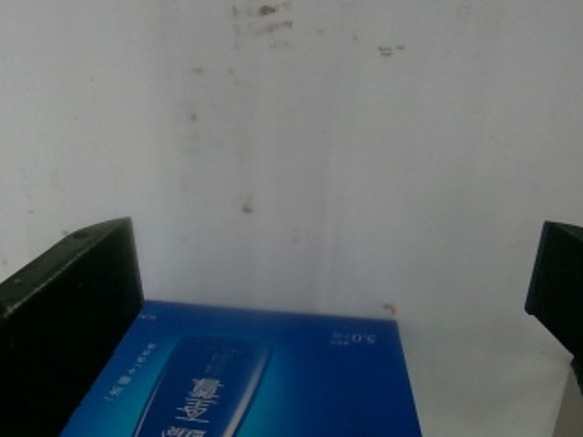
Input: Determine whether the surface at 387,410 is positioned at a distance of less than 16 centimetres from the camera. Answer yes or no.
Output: No.
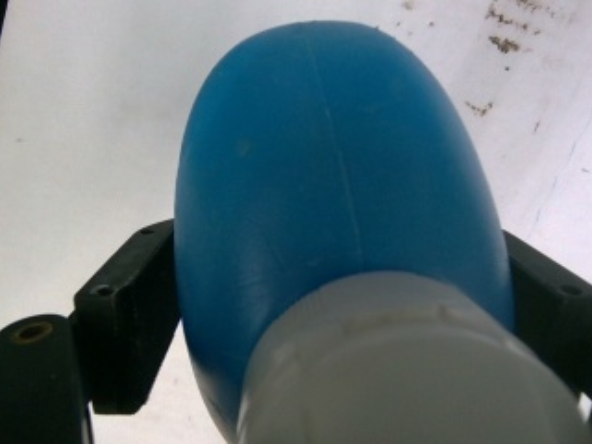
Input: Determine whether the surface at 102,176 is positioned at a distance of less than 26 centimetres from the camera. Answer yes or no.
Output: Yes.
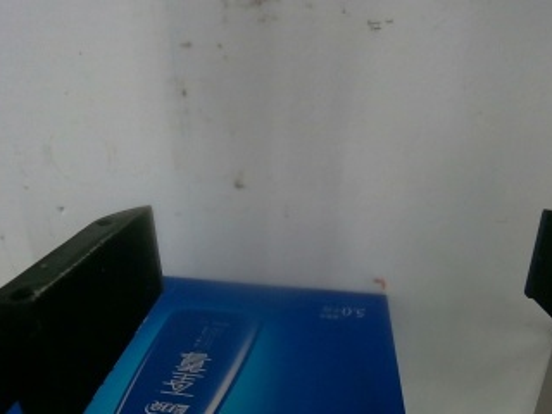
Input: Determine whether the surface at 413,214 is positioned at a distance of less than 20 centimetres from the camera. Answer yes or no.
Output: No.
